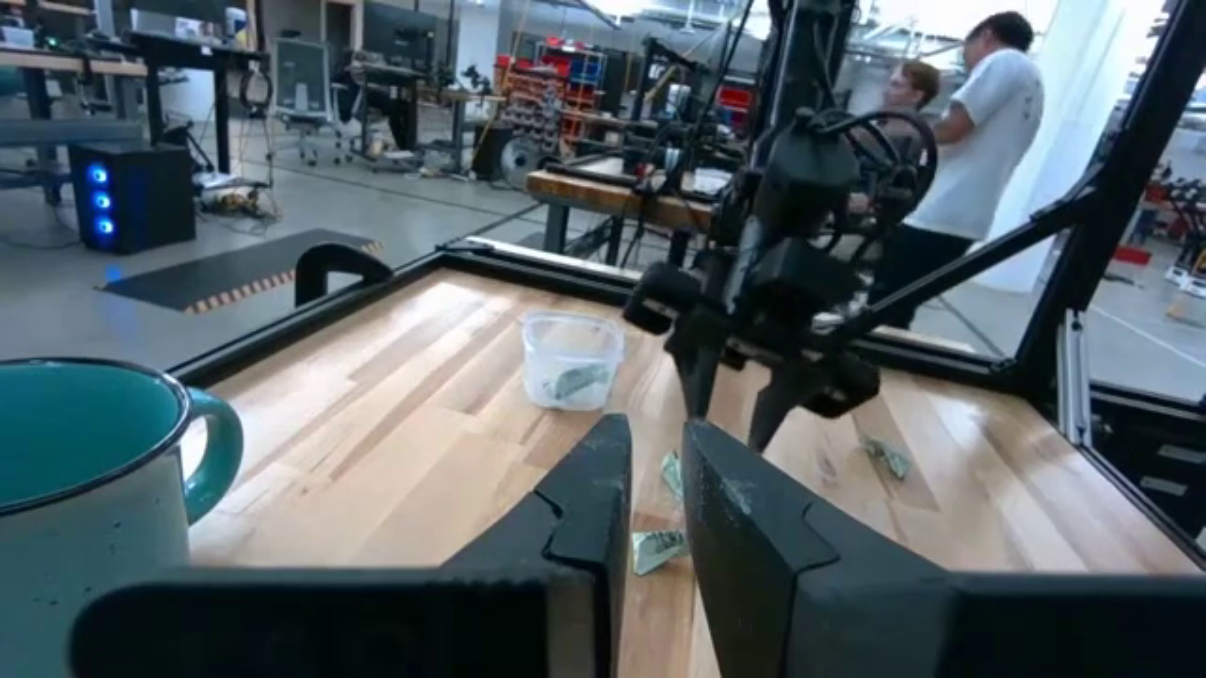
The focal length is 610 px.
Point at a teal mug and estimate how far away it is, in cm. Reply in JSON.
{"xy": [102, 507], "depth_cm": 21.1}
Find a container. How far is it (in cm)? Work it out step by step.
Location: (562, 364)
Endpoints: (524, 360), (620, 360)
Apparent size = 620 - 524 = 96 px
True size ≈ 7.7 cm
Distance from the camera = focal length · true size / apparent size = 610 · 7.7 / 96 = 48.9 cm
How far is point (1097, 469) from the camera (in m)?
0.562
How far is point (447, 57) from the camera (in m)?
4.731
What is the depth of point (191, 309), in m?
2.451
